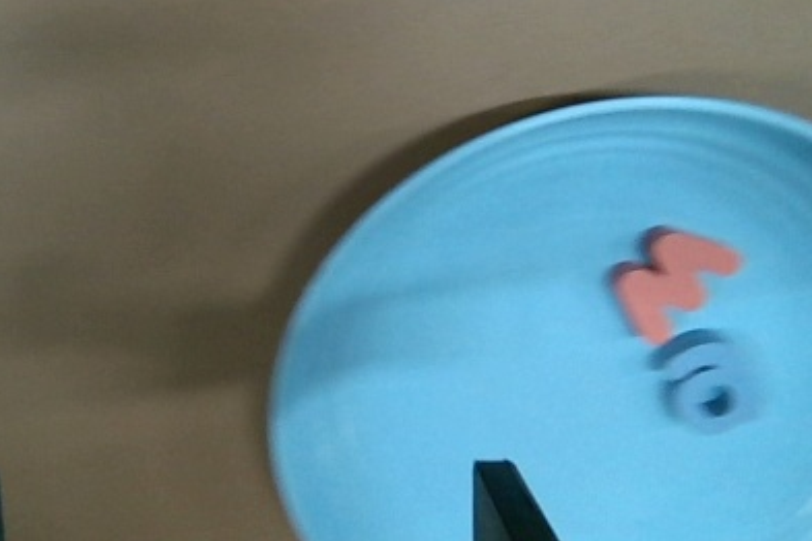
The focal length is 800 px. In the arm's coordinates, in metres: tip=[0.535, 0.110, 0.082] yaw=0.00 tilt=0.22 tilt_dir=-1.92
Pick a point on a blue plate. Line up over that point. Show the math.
Blue plate: at (453, 366)
Going straight down, the gripper lands at: (274, 289)
Error right in the picture ≈ 0.055 m
Error up in the picture ≈ -0.022 m
Picture right, in the arm's axes = (cos(yaw), sin(yaw)) = (cos(0.00), sin(0.00)) = (1.000, 0.000)
Picture up, in the arm's axes = (-sin(yaw), cos(yaw)) = (0.000, 1.000)
Move = error right × picture right + error up × picture up = 0.055 × (1.000, 0.000) + (-0.022) × (0.000, 1.000) = (0.055, -0.022) m
Goal = tip + move = (0.535, 0.110) + (0.055, -0.022) = (0.590, 0.088) m
Distance to move = √(0.055² + (-0.022)²) = 0.059 m
Already lined up (within 0.02 m)? 0.059 ≥ 0.02, so no
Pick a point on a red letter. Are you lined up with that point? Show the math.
Red letter: at (670, 283)
Going straight down, the gripper lands at: (274, 289)
Error right in the picture ≈ 0.113 m
Error up in the picture ≈ 0.010 m
Picture right, in the arm's axes = (cos(yaw), sin(yaw)) = (cos(0.00), sin(0.00)) = (1.000, 0.000)
Picture up, in the arm's axes = (-sin(yaw), cos(yaw)) = (0.000, 1.000)
Move = error right × picture right + error up × picture up = 0.113 × (1.000, 0.000) + 0.010 × (0.000, 1.000) = (0.113, 0.010) m
Goal = tip + move = (0.535, 0.110) + (0.113, 0.010) = (0.648, 0.120) m
Distance to move = √(0.113² + 0.010²) = 0.113 m
Lined up (within 0.02 m)? 0.113 ≥ 0.02, so no
